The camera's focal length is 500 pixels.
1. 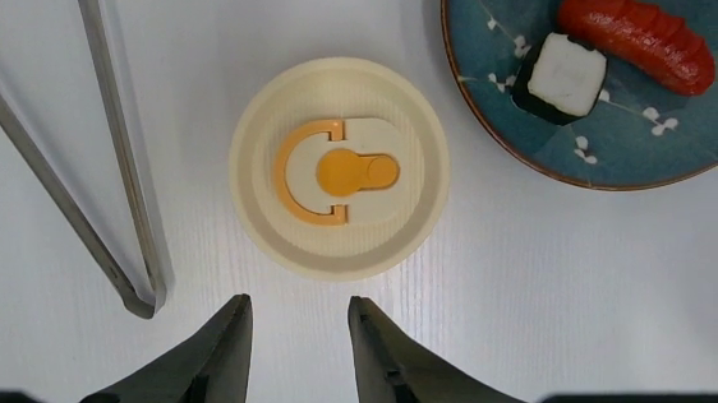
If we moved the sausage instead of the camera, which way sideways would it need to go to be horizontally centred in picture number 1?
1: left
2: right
1
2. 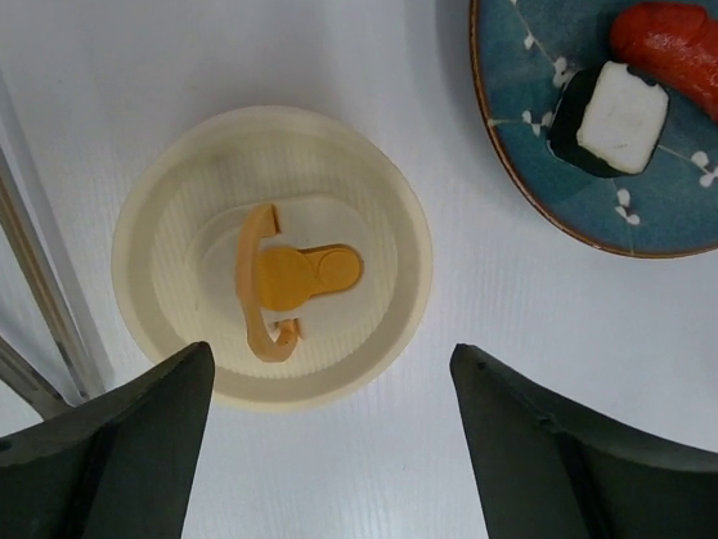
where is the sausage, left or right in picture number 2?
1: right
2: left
1
